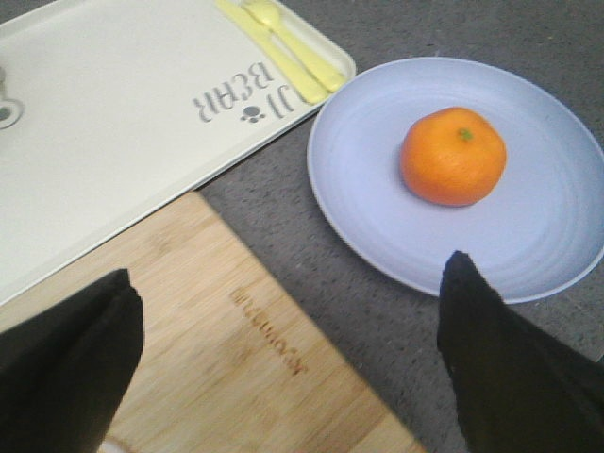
Q1. If the robot picked up the orange located at <454, 156>, would it need to carry it left or right to reach the wooden cutting board located at <238, 375>?
(A) right
(B) left
A1. B

Q2. Vertically in the image, from the wooden cutting board located at <238, 375> to the orange located at <454, 156>: up or down?
(A) down
(B) up
A2. B

Q3. Does the orange located at <454, 156> have a width smaller than 5 cm?
(A) Yes
(B) No
A3. B

Q4. Regarding the picture, is the orange located at <454, 156> down or up from the plate located at <533, 236>?
(A) up
(B) down
A4. A

